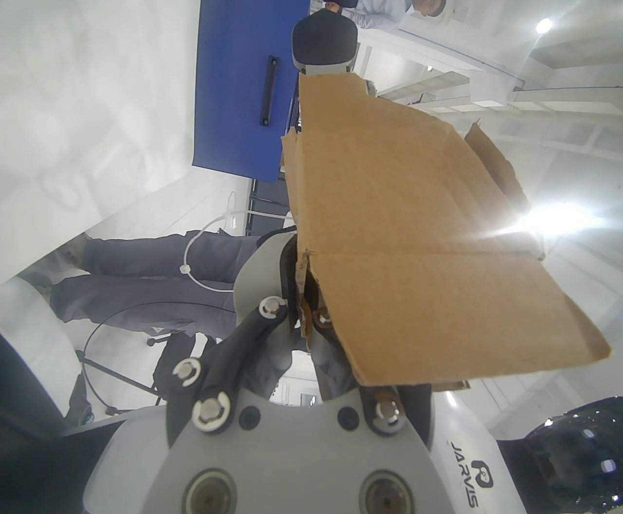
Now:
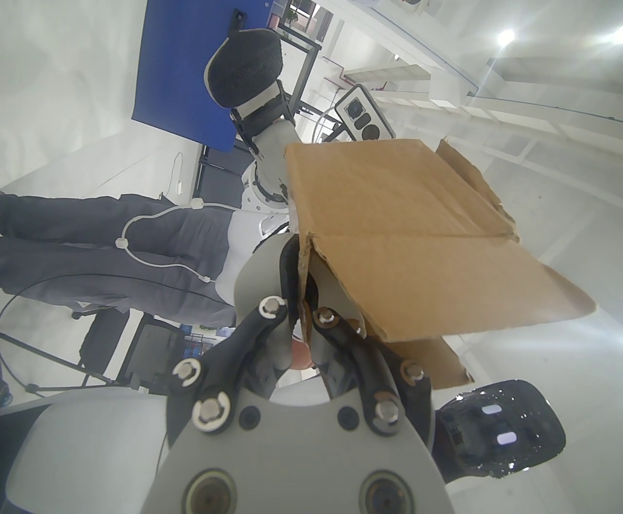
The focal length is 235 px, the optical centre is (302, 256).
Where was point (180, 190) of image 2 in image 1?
[235, 225]
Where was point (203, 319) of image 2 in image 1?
hidden
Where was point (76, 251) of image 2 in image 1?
[151, 283]
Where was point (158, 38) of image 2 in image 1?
[209, 92]
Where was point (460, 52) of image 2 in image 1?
[497, 50]
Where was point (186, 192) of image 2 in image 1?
[240, 225]
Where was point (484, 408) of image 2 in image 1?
[580, 432]
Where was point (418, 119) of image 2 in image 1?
[463, 124]
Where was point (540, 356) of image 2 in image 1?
out of view
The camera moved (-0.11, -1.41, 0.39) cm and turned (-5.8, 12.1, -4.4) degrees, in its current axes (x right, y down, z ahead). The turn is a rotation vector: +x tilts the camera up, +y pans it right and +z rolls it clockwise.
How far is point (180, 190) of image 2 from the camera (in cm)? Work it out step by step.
Same point in image 1: (235, 225)
Lens distortion: small
With the camera's turn undone = (235, 225) rotated by (5.8, -12.1, 4.4) degrees = (179, 189)
Disparity in x = 179 - 180 = -1 px, too small to triangulate
Estimated depth ~ 346.5 cm
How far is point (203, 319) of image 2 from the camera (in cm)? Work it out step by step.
Same point in image 1: hidden, so can't triangulate
Estimated depth ~ 80.0 cm
